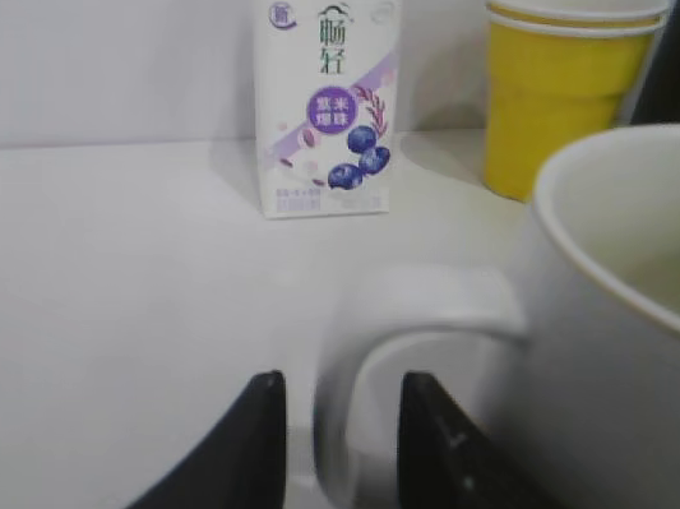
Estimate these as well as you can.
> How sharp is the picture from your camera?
The picture is rather soft and blurry, especially for the things closest to the camera.
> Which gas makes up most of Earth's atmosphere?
Nitrogen
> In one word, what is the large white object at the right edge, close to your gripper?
Mug
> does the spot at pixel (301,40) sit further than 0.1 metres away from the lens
yes
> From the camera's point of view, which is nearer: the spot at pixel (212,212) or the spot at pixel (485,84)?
the spot at pixel (212,212)
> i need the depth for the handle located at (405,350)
0.195 metres
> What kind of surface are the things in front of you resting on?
They are resting on a plain, smooth, whitish surface.
